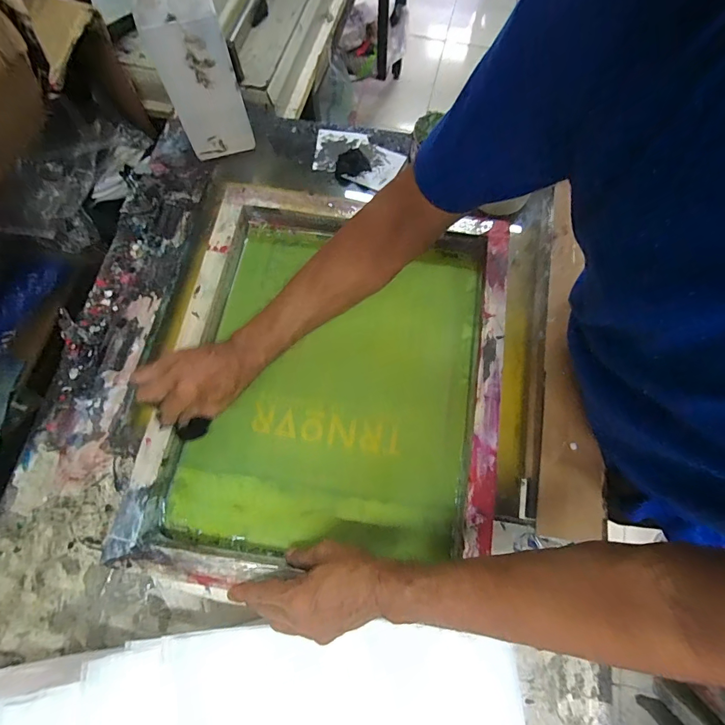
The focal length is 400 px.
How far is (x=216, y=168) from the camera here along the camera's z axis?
637 millimetres

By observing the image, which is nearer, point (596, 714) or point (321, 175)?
point (596, 714)

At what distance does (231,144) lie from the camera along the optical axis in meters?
0.622

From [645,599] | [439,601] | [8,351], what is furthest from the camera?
[8,351]

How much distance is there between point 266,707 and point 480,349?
505 mm

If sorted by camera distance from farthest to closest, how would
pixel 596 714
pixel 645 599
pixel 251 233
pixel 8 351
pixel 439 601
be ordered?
pixel 8 351 > pixel 251 233 > pixel 596 714 > pixel 439 601 > pixel 645 599

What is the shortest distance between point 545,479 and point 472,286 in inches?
10.72

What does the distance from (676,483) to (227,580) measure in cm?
41.3

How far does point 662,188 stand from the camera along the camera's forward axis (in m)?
0.240

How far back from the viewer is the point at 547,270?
0.575 metres

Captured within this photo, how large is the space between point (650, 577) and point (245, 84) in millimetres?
856

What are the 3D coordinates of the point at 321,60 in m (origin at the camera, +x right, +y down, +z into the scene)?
(-0.084, -0.610, 0.803)

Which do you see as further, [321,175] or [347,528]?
[321,175]

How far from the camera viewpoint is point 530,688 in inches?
16.46

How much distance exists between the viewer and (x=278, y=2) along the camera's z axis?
0.738 meters

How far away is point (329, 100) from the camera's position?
130.3 cm

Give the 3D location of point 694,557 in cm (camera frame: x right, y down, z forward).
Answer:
(21.1, 12.4, 25.3)

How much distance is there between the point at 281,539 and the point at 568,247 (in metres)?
0.557

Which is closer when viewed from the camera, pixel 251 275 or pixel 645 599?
pixel 645 599

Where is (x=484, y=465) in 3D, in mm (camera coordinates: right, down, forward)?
(139, 117, 450)

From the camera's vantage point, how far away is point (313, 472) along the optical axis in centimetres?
48.5

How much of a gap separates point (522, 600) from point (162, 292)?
558mm

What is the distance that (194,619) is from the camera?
0.437m
